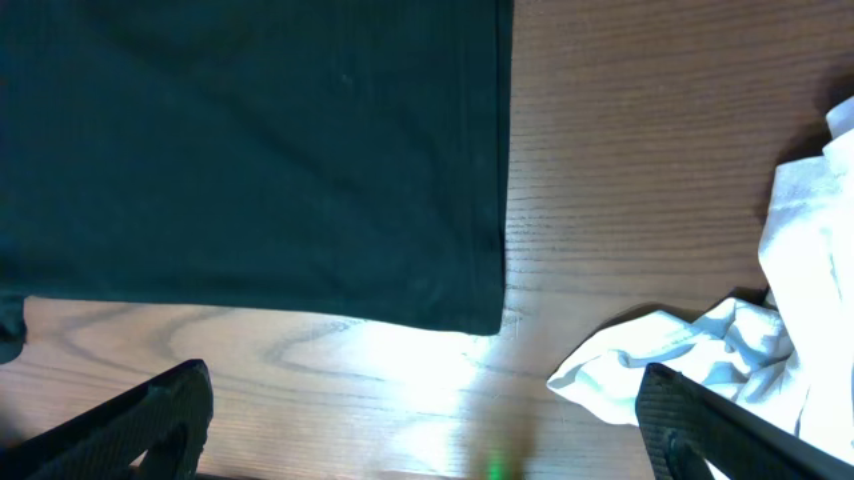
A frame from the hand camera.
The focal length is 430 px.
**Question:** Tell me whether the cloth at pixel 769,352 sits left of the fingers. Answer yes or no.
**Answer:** No

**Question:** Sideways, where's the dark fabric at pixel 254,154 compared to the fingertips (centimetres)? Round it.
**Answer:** Roughly 10 cm left.

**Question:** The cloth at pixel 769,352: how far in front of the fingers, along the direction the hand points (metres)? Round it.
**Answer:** Around 0.11 m to go.

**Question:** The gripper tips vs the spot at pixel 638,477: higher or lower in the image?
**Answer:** In the image, the gripper tips appear higher than the spot at pixel 638,477.

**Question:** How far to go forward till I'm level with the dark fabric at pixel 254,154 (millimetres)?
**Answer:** Around 175 mm forward.

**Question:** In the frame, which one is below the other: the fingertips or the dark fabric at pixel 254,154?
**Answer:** In the frame, the fingertips are below the dark fabric at pixel 254,154.

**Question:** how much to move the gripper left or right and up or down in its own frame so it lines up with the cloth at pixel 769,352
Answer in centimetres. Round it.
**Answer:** It's 18 cm right and 8 cm down in the gripper's frame.

